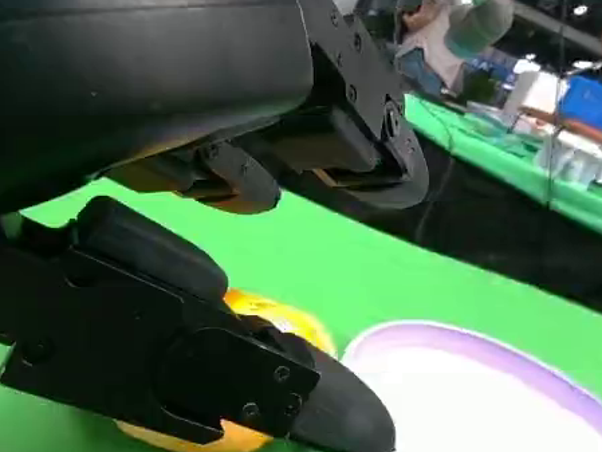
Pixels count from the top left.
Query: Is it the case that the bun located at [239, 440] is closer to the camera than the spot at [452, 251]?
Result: Yes
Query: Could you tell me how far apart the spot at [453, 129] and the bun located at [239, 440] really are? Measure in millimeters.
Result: 785 mm
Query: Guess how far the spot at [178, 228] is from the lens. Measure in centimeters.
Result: 36.2 cm
